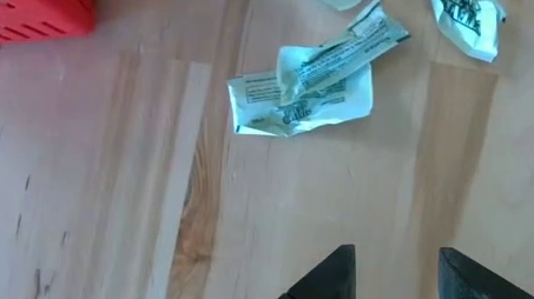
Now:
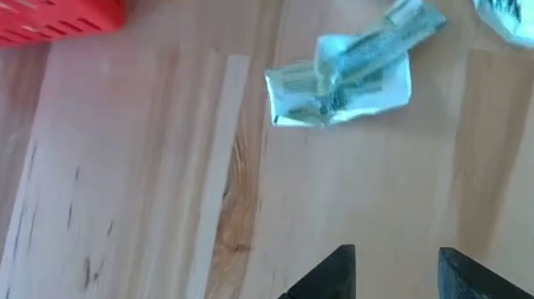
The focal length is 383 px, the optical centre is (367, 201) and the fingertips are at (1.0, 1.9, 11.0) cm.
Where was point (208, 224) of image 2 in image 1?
[167, 234]
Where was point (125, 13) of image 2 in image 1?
[93, 17]
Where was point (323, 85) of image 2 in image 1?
[286, 94]
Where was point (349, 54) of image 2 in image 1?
[312, 65]
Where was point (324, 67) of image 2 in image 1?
[287, 77]
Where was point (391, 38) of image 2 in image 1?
[354, 49]
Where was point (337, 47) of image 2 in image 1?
[300, 58]
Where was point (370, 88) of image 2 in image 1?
[333, 99]
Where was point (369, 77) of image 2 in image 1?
[332, 88]
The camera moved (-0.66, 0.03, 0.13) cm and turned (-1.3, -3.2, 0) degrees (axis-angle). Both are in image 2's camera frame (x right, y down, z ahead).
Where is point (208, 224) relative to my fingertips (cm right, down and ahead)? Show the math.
Same point in image 1: (167, 234)
Lens distortion: small
Without the rotation = (167, 234) rotated by (1.3, 3.2, 0) degrees = (194, 224)
Parallax in x = 194 - 208 = -14 px
Pixels from centre = 194 - 367 = -173 px
Depth = (focal length × move right - pixels from centre × move ahead) / parallax = (383 × (-0.66) - (-173) × 0.13) / (-14) = (-252.78 - (-22.49)) / (-14) = -230.29 / (-14) = 16.4 cm
Right of the camera = (x - centre x) × depth / focal length = (208 - 367) × 16.4 / 383 = -6.8 cm
Down from the camera = (y - centre y) × depth / focal length = (224 - 201) × 16.4 / 383 = 1.0 cm
Offset = (right, down, depth) - fingertips = (-6.8, 1.0, 16.4) - (1.0, 1.9, 11.0) = (-7.8, -0.9, 5.4) cm
Would the fingertips close on that exact spot? no
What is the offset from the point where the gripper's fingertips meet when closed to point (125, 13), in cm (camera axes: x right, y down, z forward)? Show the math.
Same point in image 1: (93, 17)
Lens distortion: small
Without the rotation = (93, 17) rotated by (1.3, 3.2, 0) degrees = (121, 13)
Parallax in x = 121 - 125 = -4 px, too small to triangulate
Estimated depth ≈ 16.5 cm
Right of the camera ≈ -10.6 cm
Down from the camera ≈ -8.2 cm
Offset = (right, down, depth) - fingertips = (-10.6, -8.2, 16.5) - (1.0, 1.9, 11.0) = (-11.6, -10.1, 5.5) cm
Would the fingertips close on that exact spot? no
